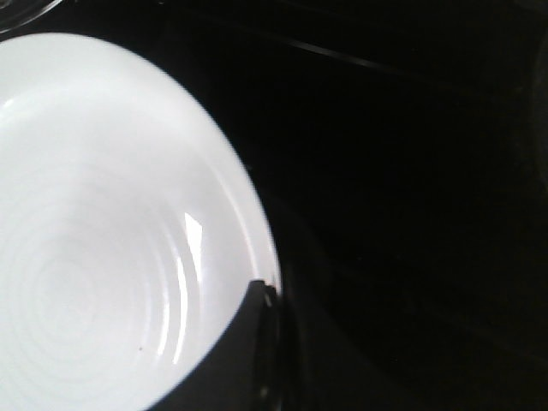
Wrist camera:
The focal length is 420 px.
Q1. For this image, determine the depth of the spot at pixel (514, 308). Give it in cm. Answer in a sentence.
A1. It's about 17.3 centimetres away.

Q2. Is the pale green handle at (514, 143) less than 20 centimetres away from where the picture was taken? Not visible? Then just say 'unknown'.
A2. unknown

